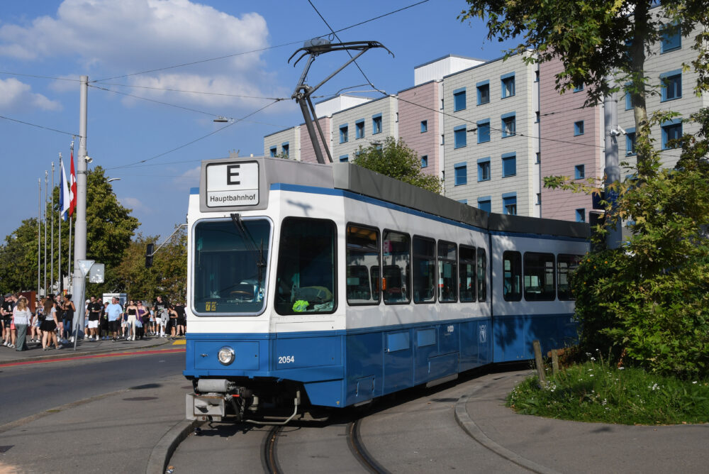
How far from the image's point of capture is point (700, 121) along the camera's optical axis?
1595cm

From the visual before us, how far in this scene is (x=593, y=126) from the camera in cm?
4162

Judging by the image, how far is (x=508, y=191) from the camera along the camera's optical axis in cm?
4681

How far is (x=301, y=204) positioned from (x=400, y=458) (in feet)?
9.96

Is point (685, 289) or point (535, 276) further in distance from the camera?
point (535, 276)

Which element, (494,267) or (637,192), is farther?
(494,267)

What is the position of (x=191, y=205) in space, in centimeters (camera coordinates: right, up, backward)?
(-190, 37, -937)

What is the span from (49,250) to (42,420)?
56.9 m

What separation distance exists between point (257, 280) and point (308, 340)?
92 centimetres

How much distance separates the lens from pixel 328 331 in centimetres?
927

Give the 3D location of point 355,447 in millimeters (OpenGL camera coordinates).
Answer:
(11, -2243, -8562)

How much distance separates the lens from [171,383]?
14.5 metres

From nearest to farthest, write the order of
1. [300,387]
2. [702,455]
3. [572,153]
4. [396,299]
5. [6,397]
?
[702,455] → [300,387] → [396,299] → [6,397] → [572,153]

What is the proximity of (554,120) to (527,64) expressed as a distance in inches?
1338

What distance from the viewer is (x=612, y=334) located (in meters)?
10.5

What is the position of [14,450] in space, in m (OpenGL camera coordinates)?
(-3.34, -2.10, -7.89)

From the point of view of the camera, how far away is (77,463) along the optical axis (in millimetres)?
7289

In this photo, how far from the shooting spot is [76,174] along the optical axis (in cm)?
2673

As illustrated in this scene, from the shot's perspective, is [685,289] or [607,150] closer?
[685,289]

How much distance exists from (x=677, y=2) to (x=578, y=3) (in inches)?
56.8

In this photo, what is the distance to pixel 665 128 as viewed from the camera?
37.2 metres

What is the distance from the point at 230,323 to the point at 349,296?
4.97 ft

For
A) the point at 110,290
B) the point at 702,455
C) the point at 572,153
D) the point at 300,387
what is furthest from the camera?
the point at 110,290
